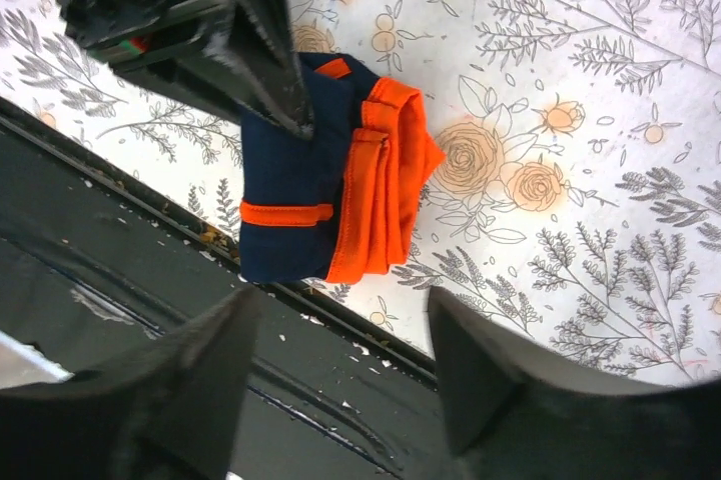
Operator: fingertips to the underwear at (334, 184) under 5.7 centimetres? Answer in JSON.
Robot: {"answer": false}
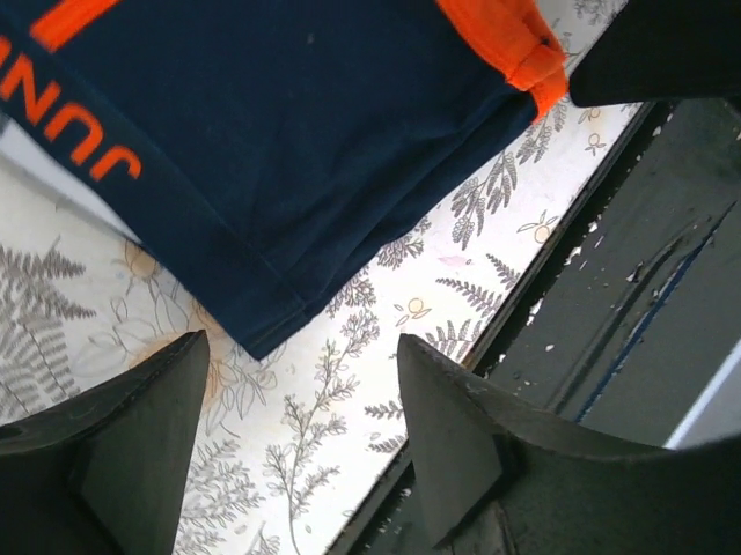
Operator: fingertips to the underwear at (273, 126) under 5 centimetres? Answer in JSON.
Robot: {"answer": false}
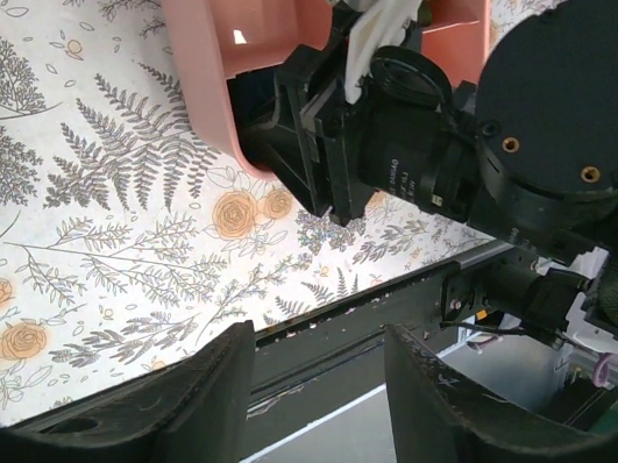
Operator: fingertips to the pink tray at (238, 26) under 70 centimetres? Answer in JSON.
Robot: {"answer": true}
